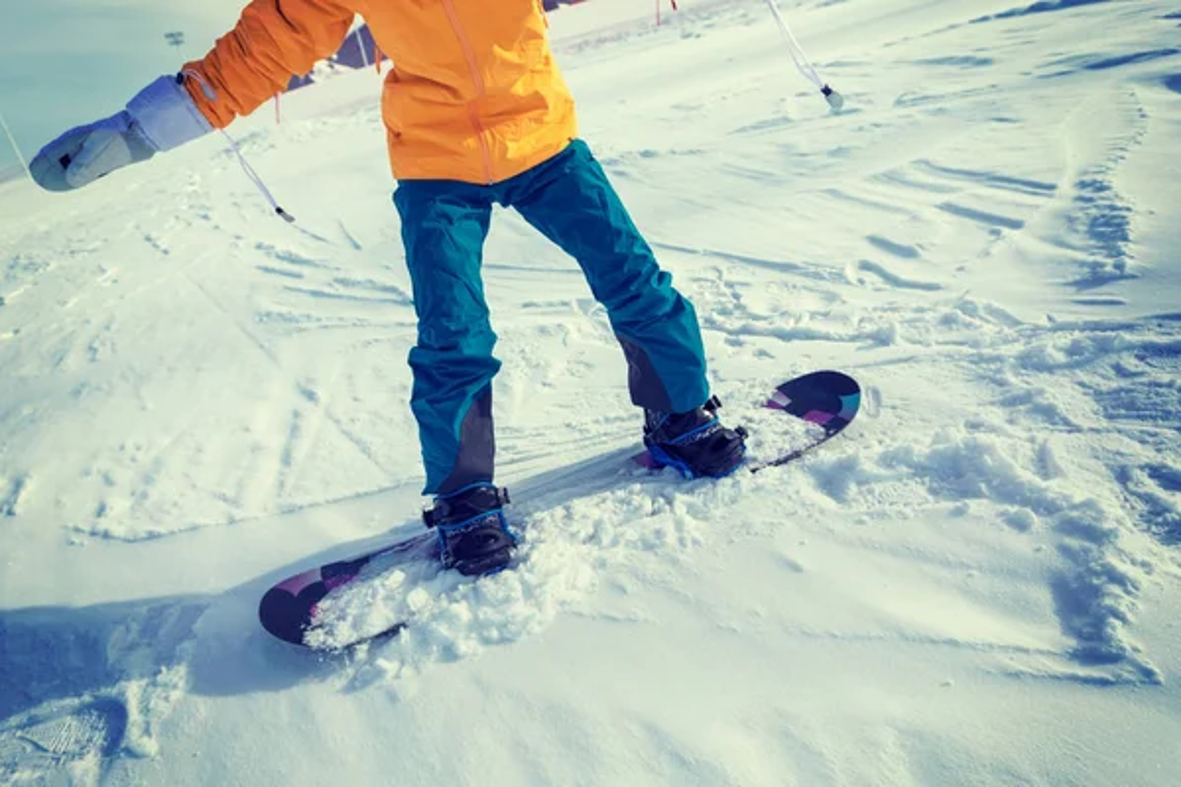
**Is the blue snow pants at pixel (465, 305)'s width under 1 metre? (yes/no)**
yes

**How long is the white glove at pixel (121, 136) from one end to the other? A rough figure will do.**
I'd say 0.3 metres.

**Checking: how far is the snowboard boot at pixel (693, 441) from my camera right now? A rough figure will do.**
1.7 metres, roughly.

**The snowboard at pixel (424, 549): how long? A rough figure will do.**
Probably 1.4 metres.

